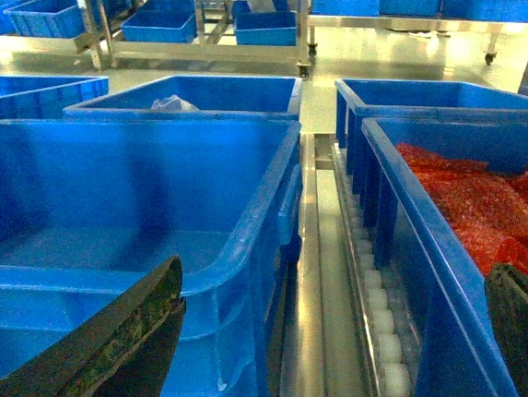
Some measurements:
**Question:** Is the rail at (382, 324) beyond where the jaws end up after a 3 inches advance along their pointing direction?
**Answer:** Yes

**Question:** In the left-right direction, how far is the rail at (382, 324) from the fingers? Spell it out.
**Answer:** Right three inches

